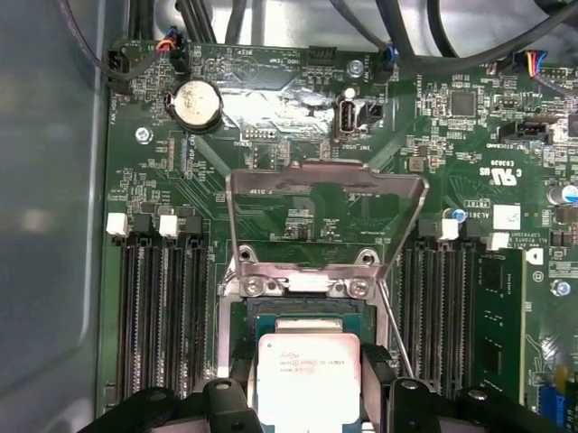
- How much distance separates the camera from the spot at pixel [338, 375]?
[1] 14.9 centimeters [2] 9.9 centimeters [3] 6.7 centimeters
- [1]
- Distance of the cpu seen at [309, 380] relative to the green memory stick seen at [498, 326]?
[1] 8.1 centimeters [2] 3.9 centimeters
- [1]
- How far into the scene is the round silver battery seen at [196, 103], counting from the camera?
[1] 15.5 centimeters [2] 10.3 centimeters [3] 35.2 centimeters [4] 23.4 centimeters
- [1]
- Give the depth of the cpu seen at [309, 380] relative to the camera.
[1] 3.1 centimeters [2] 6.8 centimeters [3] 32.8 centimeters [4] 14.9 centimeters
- [4]
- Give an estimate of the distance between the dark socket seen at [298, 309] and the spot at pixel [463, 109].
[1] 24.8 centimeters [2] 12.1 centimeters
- [2]
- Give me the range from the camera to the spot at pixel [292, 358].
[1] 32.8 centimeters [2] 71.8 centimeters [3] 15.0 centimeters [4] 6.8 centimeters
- [3]
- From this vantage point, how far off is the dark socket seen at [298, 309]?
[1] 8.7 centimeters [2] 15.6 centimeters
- [2]
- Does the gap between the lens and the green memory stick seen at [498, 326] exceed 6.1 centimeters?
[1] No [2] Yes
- [2]
